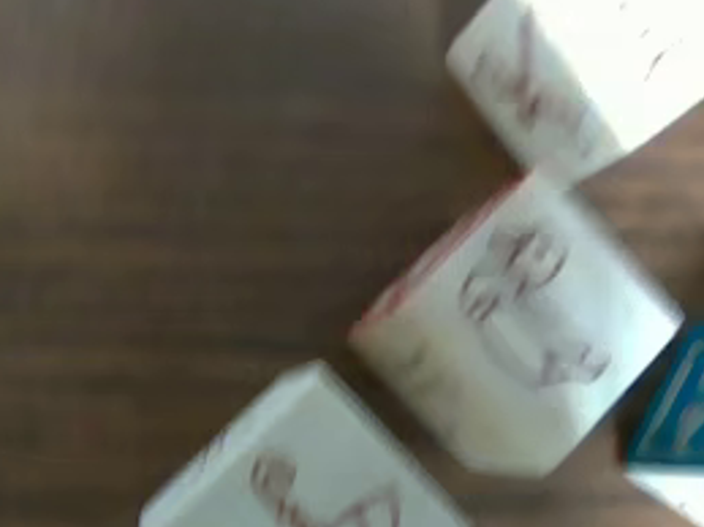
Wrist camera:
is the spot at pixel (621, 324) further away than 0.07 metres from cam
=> yep
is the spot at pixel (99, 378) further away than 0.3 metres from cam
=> nope
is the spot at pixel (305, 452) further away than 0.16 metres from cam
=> nope
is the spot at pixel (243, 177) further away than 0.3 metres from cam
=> nope
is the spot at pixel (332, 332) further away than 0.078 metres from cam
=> yep
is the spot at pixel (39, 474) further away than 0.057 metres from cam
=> yep
